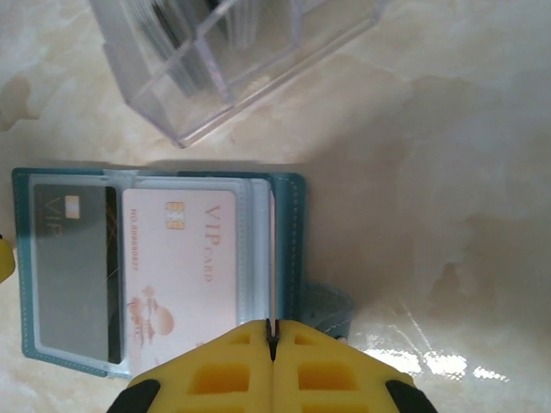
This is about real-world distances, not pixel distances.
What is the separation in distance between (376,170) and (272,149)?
1.61 inches

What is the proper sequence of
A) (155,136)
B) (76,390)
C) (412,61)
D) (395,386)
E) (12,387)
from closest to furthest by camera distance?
(395,386)
(412,61)
(155,136)
(76,390)
(12,387)

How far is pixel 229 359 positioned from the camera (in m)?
0.071

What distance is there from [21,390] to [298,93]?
9.23 inches

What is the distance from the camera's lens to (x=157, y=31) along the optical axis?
0.098 metres

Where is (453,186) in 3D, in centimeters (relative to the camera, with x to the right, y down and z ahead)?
(5.9, -0.7, 12.0)

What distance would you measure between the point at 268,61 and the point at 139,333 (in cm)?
12.9

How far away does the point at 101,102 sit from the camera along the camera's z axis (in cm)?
17.3

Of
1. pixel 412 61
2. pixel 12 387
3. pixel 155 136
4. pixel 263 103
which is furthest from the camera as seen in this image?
pixel 12 387

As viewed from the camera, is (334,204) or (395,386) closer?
(395,386)

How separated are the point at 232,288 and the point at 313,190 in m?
0.050

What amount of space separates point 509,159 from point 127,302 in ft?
0.526

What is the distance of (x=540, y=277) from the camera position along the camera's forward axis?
4.43 inches

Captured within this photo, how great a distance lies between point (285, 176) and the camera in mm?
138

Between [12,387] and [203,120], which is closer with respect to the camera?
[203,120]

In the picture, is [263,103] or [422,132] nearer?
[422,132]

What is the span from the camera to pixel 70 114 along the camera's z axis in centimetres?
18.2

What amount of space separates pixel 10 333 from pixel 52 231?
0.086 meters

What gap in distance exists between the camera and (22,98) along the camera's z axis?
194 mm

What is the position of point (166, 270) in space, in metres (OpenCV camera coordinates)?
(-0.046, 0.027, 0.151)

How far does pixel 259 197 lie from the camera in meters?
0.136

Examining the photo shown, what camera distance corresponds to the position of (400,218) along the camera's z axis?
0.127 metres

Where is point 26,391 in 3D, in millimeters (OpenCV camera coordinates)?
(-148, 110, 209)
